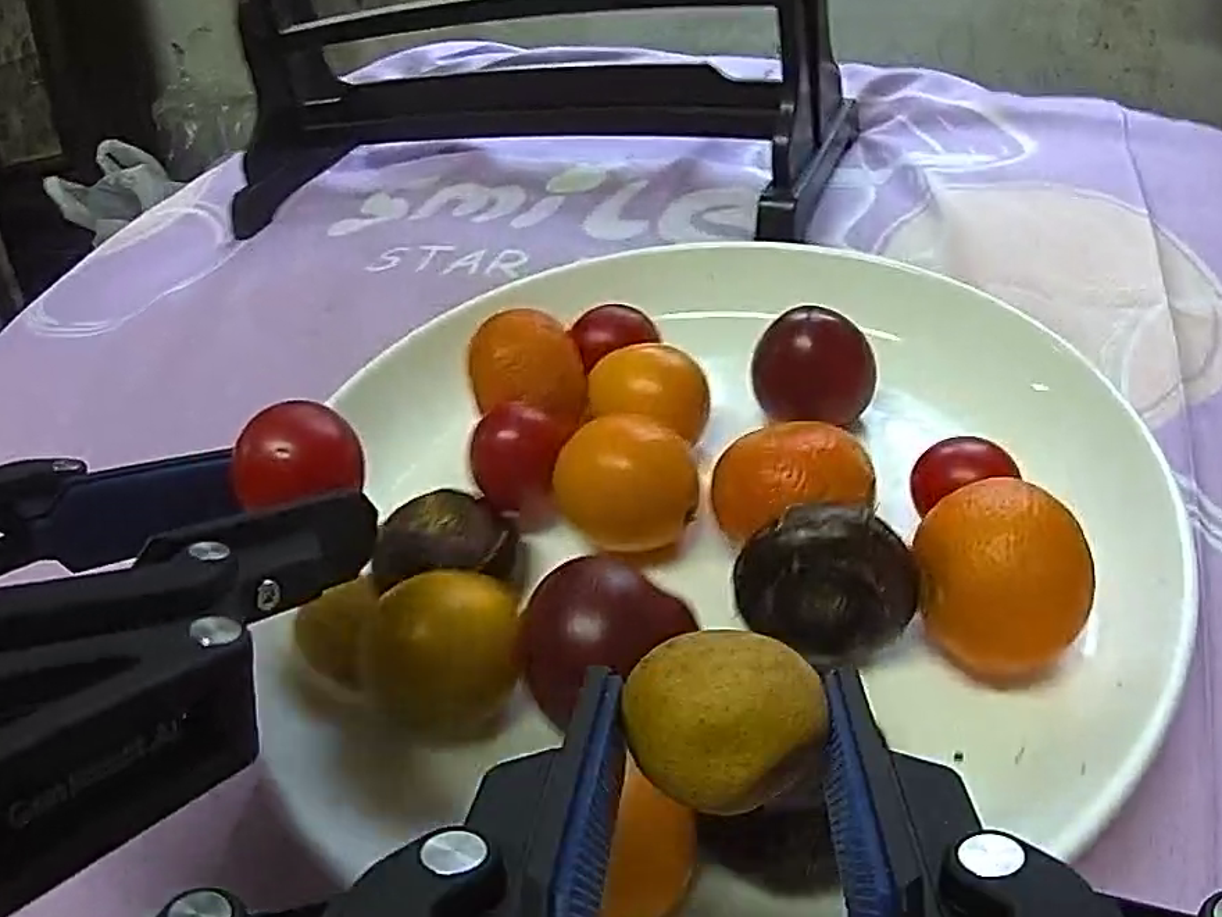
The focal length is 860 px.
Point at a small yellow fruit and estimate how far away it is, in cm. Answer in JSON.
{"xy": [722, 712], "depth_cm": 10.8}
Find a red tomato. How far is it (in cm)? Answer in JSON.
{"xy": [299, 449], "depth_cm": 15.8}
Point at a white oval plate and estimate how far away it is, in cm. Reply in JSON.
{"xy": [1054, 756], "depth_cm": 17.3}
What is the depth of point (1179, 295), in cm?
30.4
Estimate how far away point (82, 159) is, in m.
1.118
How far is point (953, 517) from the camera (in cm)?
18.9
